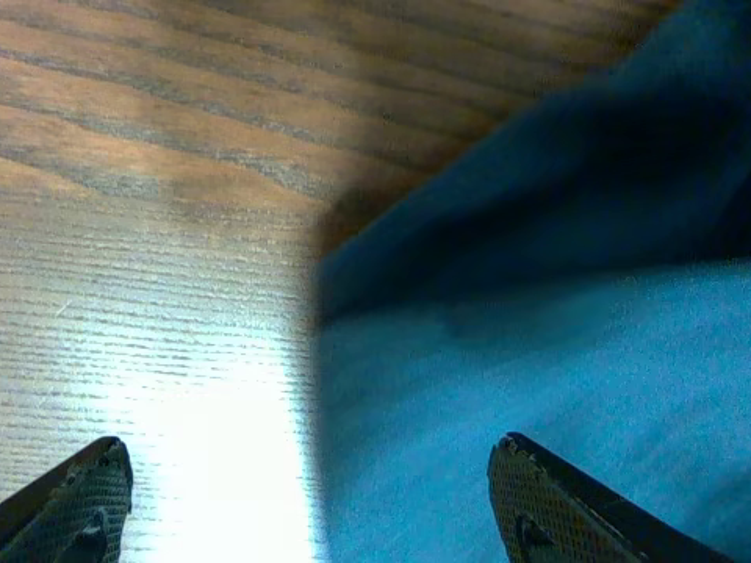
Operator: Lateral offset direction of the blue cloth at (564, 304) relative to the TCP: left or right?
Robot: right
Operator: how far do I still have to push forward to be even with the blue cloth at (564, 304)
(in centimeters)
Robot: 9.7
